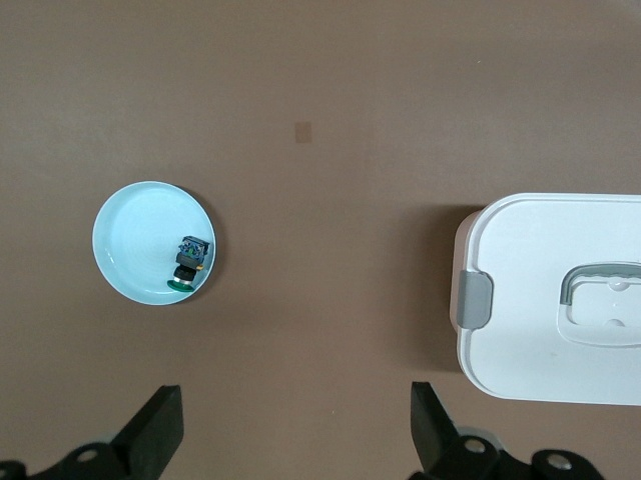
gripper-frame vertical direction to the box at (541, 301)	down
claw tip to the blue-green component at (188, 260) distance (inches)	17.2
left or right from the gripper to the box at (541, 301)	right
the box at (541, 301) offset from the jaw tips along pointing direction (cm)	26.3
